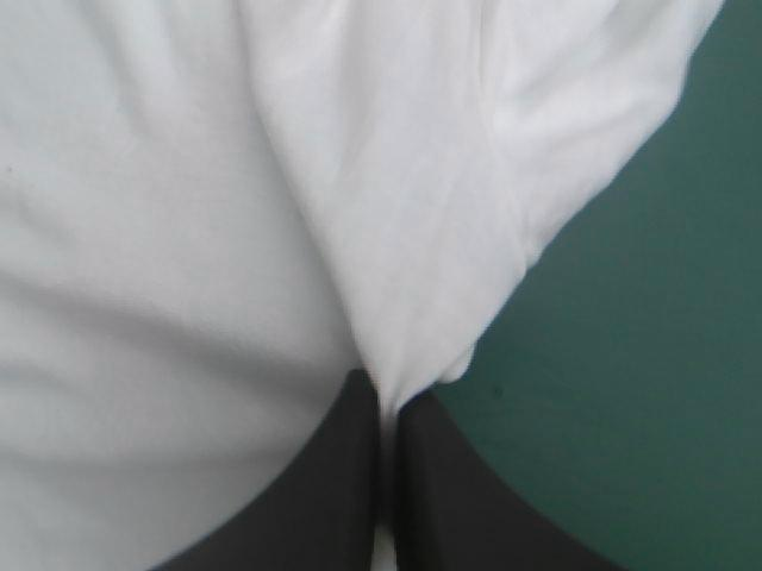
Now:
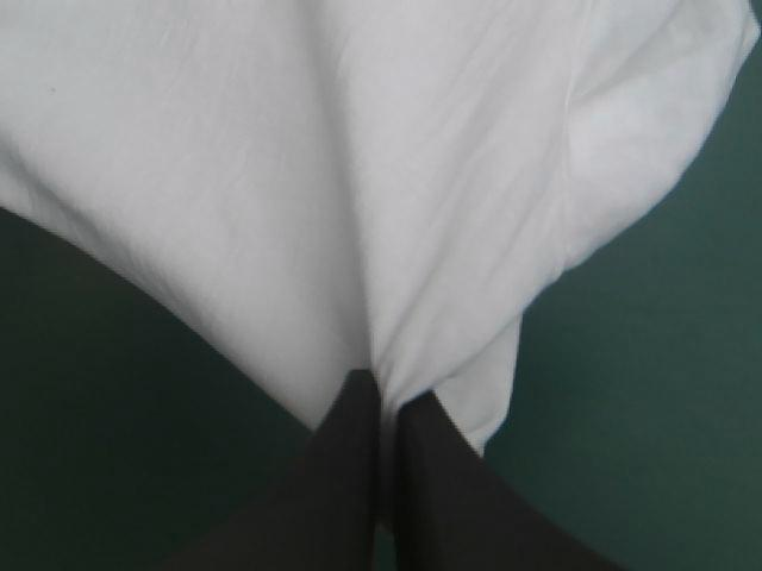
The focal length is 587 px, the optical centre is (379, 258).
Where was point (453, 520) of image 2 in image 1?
on the gripper
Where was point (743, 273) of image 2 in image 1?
[576, 402]
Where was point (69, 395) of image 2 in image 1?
out of view
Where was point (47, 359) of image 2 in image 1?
out of view
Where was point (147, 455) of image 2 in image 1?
out of view
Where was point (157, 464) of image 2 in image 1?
out of view
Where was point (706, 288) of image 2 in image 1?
[547, 419]
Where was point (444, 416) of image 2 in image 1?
on the gripper
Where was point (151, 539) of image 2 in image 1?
out of view
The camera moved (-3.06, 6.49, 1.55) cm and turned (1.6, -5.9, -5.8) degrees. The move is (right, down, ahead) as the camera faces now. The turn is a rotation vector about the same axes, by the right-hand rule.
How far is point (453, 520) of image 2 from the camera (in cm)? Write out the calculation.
Same point in image 1: it moves with the camera, so can't triangulate
Estimated depth ≈ 6.9 cm
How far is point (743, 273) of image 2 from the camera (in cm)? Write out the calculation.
Same point in image 1: (576, 402)
Lens distortion: small
With the camera's turn undone = (576, 402) rotated by (-1.6, 5.9, 5.8) degrees = (630, 449)
Disparity in y = 449 - 273 = 176 px
Pixels from centre = 449 - 258 = 191 px
Depth = (focal length × move down - pixels from centre × move ahead) / disparity = (587 × 6.49 - 191 × 1.55) / 176 = (3809.63 - 296.05) / 176 = 3513.58 / 176 = 20.0 cm
